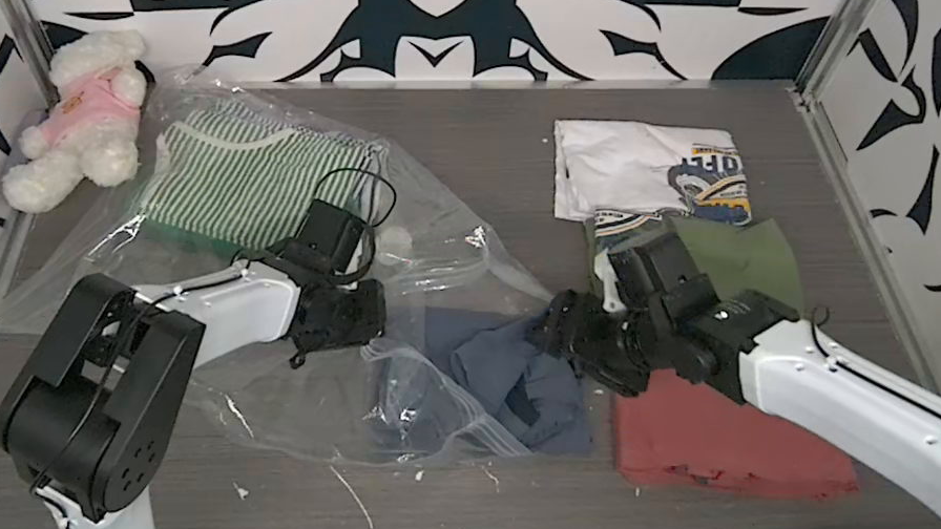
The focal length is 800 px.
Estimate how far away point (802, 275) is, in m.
0.97
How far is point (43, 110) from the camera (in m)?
1.17
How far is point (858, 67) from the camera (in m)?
1.17
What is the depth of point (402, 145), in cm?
110.9
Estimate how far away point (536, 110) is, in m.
1.26
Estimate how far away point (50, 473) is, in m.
0.48
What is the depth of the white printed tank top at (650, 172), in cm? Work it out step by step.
True size ≈ 25.8 cm
Edge pixels: (554, 166), (746, 177)
Size in pixels = √((746 − 554)² + (177 − 166)²) = 192 px
Distance = focal length × true size ÷ size in pixels = 800 × 25.8 ÷ 192 = 107.5 cm
